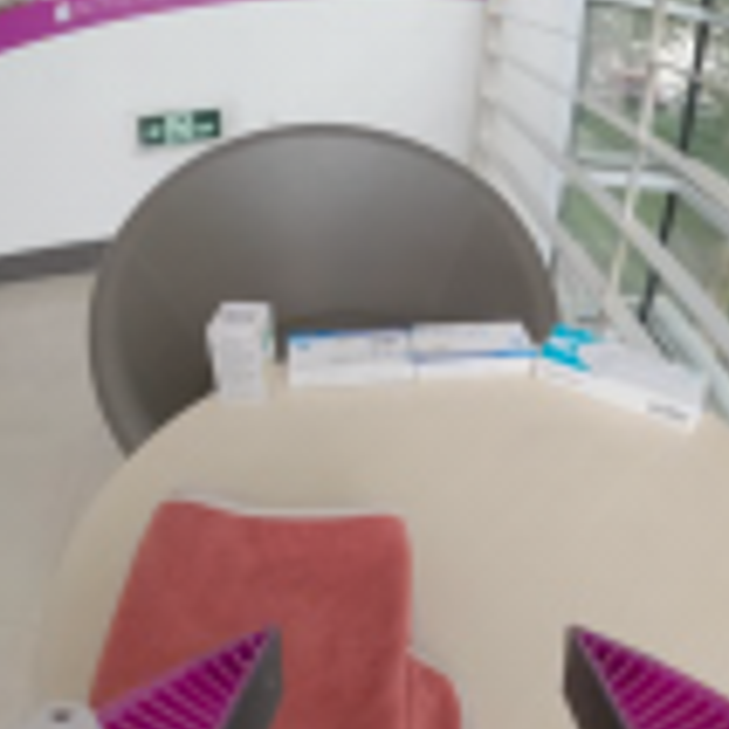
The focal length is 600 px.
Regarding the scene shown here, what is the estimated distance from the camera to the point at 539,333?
3.168 ft

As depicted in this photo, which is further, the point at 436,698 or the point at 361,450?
the point at 361,450

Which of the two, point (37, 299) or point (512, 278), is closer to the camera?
point (512, 278)

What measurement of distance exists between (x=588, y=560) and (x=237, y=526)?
9.11 inches

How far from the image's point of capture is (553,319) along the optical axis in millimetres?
987

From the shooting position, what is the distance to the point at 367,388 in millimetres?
522

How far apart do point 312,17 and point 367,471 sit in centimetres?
197.7

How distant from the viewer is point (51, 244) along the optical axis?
7.674ft

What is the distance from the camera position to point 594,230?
2611 mm

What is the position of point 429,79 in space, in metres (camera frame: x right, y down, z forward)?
(0.218, -1.067, 2.057)

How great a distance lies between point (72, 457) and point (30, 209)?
1.307m

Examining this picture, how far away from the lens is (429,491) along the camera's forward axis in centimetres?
42.9

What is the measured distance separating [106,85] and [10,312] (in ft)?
3.255

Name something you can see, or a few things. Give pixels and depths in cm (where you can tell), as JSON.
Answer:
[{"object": "red towel", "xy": [292, 629]}, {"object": "pale table", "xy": [643, 546], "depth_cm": 37.6}]

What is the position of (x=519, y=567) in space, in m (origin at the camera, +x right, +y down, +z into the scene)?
(0.100, 0.132, 0.370)

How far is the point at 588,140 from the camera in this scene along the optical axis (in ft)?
7.708

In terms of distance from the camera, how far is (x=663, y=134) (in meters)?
2.281

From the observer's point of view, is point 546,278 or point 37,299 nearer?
point 546,278
